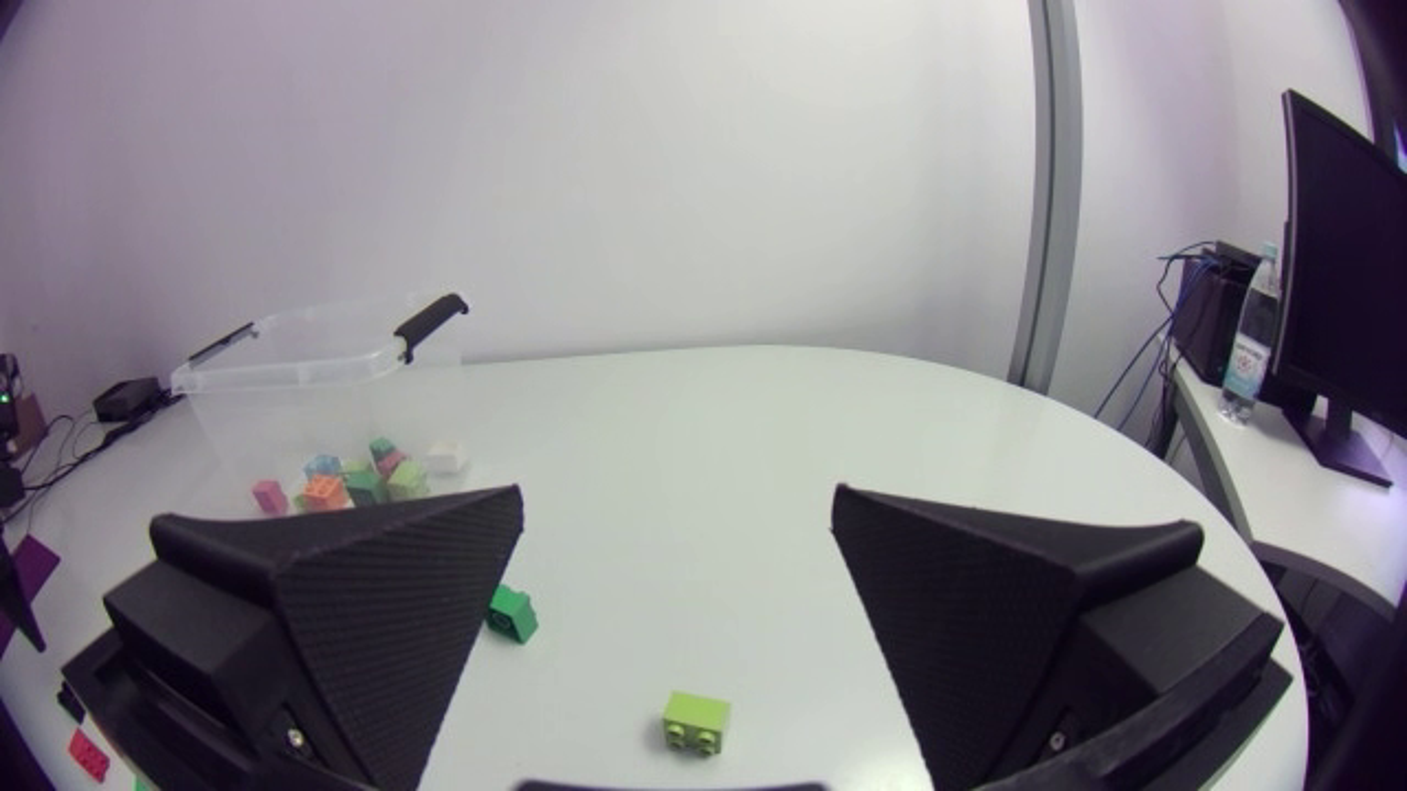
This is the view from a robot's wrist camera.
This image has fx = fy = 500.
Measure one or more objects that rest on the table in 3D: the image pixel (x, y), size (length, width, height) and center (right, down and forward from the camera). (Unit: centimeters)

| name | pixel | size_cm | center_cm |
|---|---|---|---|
| lime green toy brick | [691, 721] | [3.1, 2.4, 3.2] | [-0.2, 17.7, 22.2] |

